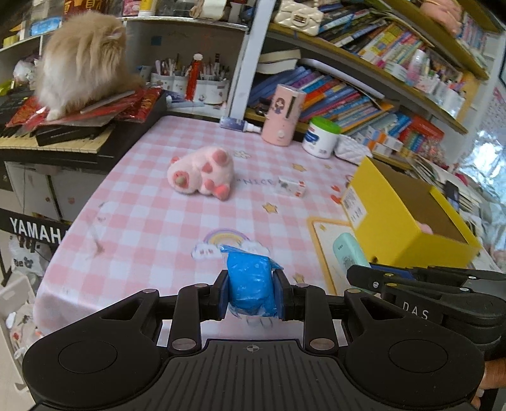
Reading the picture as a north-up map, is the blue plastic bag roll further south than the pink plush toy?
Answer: Yes
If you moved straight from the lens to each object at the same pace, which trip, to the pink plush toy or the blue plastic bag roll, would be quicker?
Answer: The blue plastic bag roll
